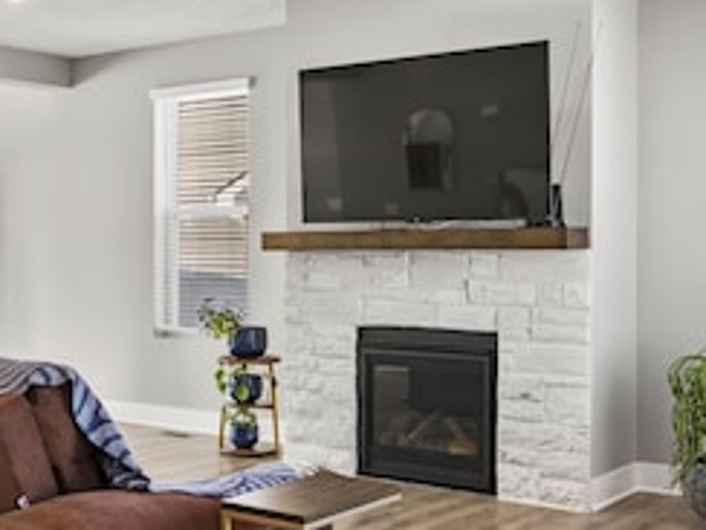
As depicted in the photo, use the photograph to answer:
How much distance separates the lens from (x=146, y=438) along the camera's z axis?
713 centimetres

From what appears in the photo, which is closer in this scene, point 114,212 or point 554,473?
point 554,473

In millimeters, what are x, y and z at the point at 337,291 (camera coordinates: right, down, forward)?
(-91, 139, 6034)

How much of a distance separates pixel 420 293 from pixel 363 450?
2.94ft

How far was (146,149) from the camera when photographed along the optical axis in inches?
307

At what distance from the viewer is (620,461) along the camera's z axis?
5591mm

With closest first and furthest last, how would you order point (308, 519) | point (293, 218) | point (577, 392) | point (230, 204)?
1. point (308, 519)
2. point (577, 392)
3. point (293, 218)
4. point (230, 204)

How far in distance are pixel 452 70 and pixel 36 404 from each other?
344cm

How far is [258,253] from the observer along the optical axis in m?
7.23

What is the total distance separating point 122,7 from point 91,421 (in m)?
4.30

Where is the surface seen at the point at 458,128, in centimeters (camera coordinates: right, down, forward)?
(51, -67, 553)

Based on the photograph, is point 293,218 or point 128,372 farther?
point 128,372

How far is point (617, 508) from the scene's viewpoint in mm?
5330

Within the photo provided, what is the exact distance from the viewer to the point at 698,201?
5.56 m

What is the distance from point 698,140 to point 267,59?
2.86 meters

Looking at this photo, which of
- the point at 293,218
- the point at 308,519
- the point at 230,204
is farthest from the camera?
the point at 230,204

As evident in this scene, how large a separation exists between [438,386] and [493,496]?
60 centimetres

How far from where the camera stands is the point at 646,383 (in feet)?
18.9

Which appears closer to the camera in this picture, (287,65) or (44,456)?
(44,456)

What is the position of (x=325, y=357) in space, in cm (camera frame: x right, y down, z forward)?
(-15, 50, 608)

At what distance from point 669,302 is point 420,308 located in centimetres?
122

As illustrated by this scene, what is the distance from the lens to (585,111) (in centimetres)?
526

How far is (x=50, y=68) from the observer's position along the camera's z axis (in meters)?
8.04
